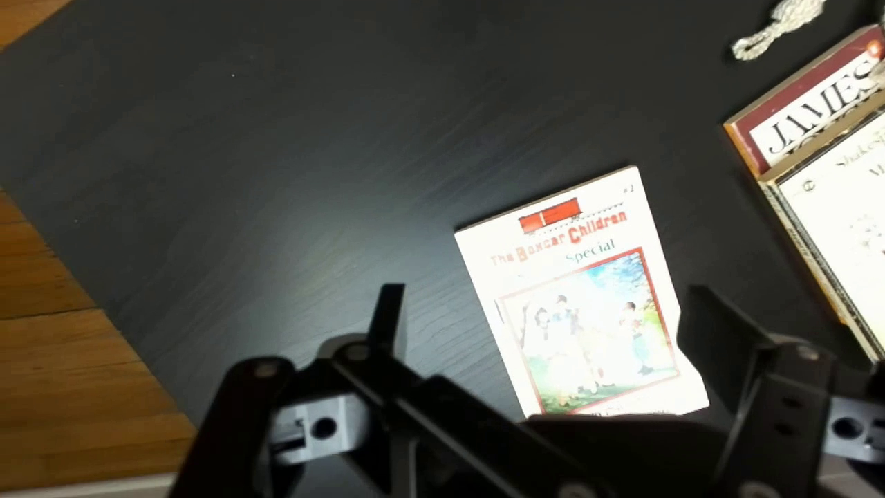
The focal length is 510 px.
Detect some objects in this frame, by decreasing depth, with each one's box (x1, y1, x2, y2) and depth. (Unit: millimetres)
white paperback book: [456, 167, 708, 416], 379 mm
maroon book: [724, 25, 885, 178], 340 mm
cream paperback book: [759, 94, 885, 360], 334 mm

